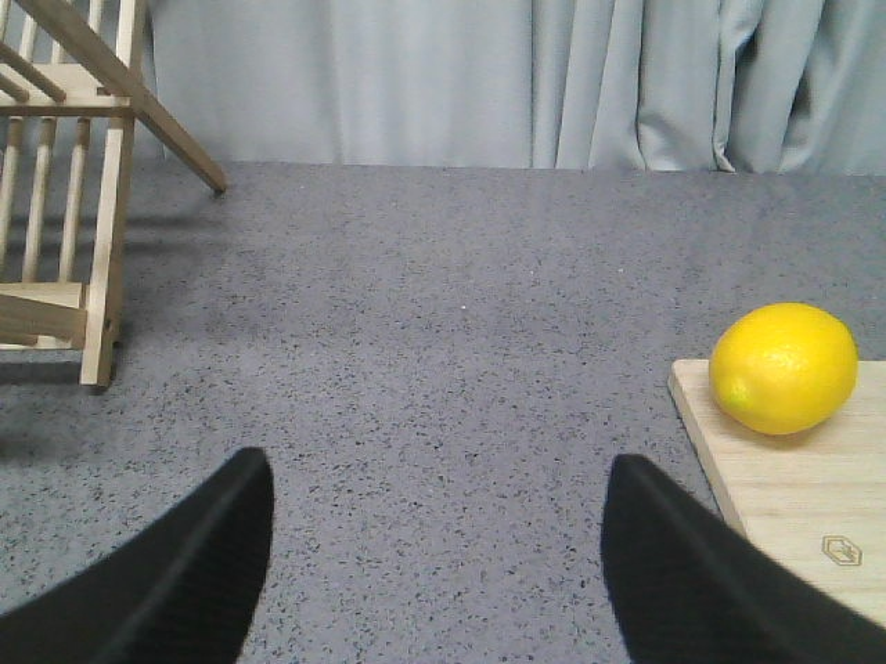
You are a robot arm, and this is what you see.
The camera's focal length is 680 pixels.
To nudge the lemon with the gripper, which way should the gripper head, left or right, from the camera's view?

right

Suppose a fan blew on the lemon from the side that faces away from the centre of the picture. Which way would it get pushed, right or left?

left

